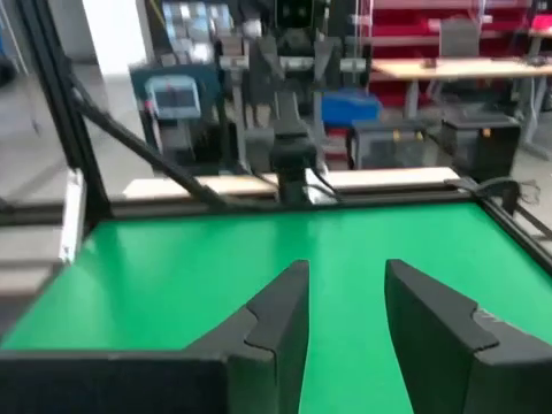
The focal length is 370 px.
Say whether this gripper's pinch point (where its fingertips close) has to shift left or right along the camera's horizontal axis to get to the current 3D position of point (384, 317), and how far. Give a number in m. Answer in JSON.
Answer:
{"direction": "right", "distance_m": 0.116}

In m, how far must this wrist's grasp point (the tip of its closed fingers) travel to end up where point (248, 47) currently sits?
0.37

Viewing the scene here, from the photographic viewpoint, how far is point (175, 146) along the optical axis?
2.79m

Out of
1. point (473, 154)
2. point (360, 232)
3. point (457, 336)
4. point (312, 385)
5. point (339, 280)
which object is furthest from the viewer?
point (473, 154)

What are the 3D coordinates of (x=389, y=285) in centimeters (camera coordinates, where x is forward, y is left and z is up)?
(9.8, -3.1, -2.1)

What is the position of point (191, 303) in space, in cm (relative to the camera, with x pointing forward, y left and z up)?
(50.9, 11.1, -12.8)

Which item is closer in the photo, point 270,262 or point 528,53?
point 270,262

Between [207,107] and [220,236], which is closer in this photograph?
[220,236]

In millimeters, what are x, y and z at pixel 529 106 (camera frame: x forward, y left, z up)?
(3063, -2229, 887)

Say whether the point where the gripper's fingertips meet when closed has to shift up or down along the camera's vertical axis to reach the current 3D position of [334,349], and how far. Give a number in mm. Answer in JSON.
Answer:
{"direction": "down", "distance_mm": 145}

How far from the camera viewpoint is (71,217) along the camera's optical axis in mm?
645

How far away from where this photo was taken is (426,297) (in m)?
0.08

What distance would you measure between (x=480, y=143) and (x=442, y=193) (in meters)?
1.85

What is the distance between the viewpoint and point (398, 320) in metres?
0.09

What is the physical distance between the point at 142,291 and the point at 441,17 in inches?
150.54

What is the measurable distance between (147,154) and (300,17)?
35.5 cm

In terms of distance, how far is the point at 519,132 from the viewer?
87.31 inches

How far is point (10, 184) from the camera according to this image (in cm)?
310.2

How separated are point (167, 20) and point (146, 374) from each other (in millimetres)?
2806

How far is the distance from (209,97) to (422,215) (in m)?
2.26

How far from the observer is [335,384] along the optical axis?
0.38 metres

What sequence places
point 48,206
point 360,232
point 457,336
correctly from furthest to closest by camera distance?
point 48,206 > point 360,232 > point 457,336

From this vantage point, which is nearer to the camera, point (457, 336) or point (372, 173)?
point (457, 336)

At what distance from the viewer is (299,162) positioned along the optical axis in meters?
0.67

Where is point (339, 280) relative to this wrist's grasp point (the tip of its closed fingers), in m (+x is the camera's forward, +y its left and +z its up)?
(0.421, -0.071, -0.086)

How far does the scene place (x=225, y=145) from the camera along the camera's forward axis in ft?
9.38

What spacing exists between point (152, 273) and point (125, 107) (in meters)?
3.85
